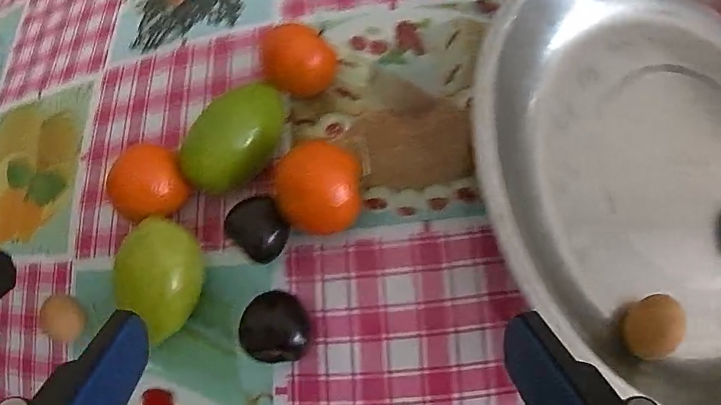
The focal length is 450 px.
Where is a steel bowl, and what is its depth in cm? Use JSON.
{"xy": [643, 91], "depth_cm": 17.3}
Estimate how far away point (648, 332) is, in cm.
12.6
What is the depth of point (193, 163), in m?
0.18
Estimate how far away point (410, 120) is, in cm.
19.7
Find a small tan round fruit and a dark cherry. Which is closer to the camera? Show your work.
Small tan round fruit: at (654, 322), depth: about 12.6 cm
Dark cherry: at (273, 325), depth: about 15.8 cm
Comparison: 12.6 < 15.8
Closer: small tan round fruit
